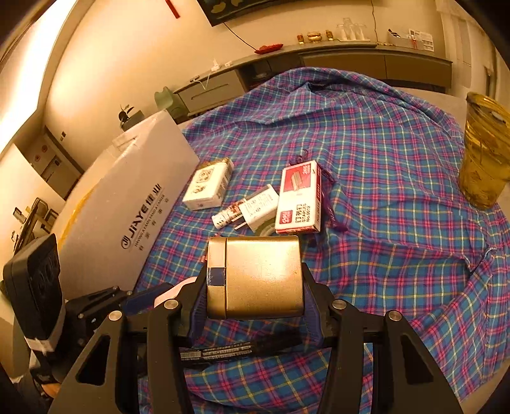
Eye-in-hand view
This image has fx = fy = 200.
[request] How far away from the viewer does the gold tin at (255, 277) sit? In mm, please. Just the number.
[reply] 98
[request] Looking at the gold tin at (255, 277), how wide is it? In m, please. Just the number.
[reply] 0.050
